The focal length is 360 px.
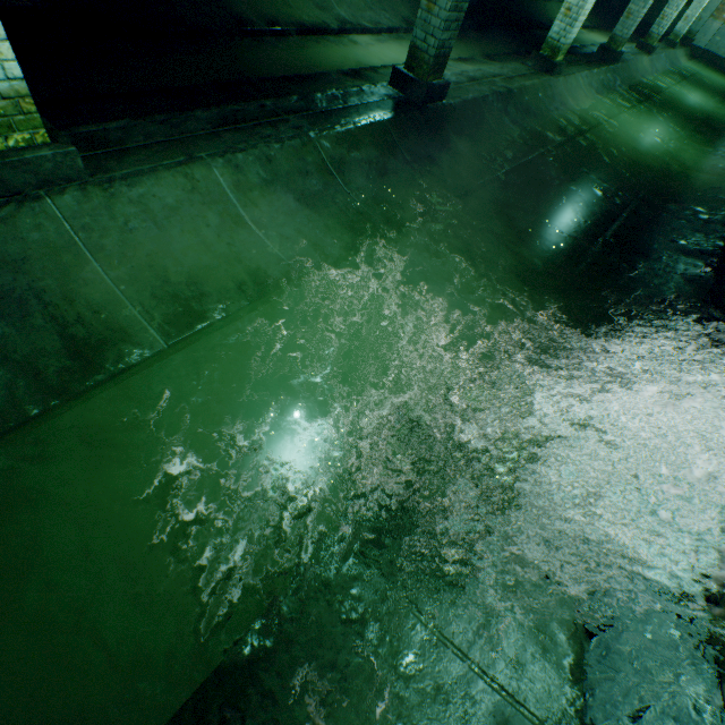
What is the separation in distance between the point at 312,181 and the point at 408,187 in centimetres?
128

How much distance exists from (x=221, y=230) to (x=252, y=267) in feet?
1.47

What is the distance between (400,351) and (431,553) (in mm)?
1569

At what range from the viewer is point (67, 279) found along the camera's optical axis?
2463 mm

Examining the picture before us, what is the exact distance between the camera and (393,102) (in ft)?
16.3

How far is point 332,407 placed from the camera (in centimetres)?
265

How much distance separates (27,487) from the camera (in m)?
1.95

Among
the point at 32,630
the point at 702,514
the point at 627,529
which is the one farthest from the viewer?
the point at 627,529

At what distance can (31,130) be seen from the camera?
2.36 meters

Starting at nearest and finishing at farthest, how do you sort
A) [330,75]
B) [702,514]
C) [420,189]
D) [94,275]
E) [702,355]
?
[702,514], [94,275], [702,355], [420,189], [330,75]

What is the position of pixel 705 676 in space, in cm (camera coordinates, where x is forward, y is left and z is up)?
(127, -120, -110)

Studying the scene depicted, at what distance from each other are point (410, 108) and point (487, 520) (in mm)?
5248

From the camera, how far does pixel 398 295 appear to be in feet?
11.5

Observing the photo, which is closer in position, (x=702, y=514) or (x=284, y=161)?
(x=702, y=514)

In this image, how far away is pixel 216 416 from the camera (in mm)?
2410

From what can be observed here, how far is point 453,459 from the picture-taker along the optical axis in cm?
249

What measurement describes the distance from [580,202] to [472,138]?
1.98 meters

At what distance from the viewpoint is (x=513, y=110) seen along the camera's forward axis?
6574mm

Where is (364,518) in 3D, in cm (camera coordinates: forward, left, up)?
(214, -1, -92)

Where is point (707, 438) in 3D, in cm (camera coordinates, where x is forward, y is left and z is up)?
(205, -195, -43)

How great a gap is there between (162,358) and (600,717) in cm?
291

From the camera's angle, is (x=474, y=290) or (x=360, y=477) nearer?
(x=360, y=477)

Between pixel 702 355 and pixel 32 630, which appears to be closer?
pixel 32 630
